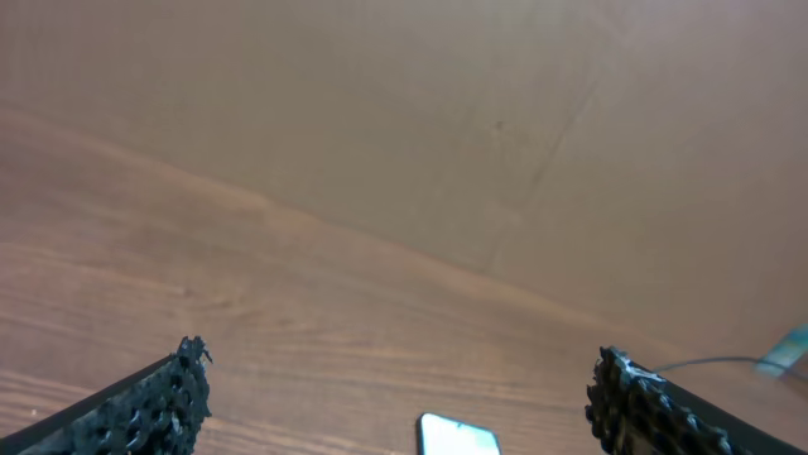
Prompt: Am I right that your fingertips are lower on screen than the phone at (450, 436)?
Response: No

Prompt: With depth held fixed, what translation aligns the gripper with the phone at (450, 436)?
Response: Right: 3.9 cm and down: 24.3 cm

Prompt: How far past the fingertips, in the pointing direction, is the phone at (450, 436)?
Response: 16.5 cm

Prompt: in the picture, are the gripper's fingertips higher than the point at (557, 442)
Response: Yes

